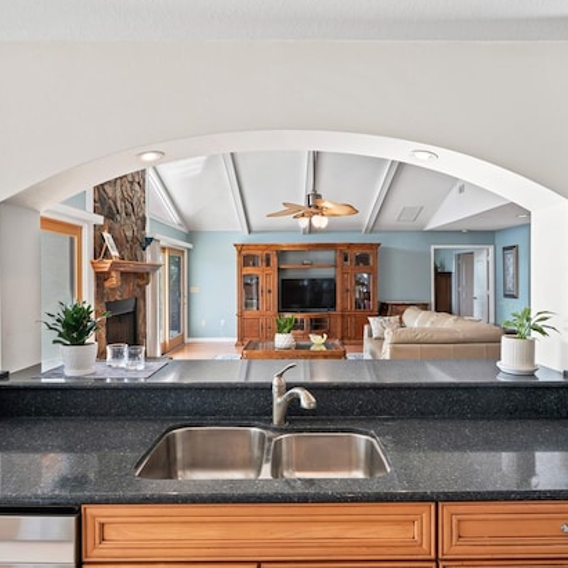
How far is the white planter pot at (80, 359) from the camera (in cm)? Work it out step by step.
Opposite edges: (60, 351), (97, 351)
Physical span ≈ 15.6 cm
Apparent span = 97 - 60 = 37 px
Focal length ≈ 440 px
Distance = focal length * physical span / apparent span = 440 * 15.6 / 37 = 185.5 cm
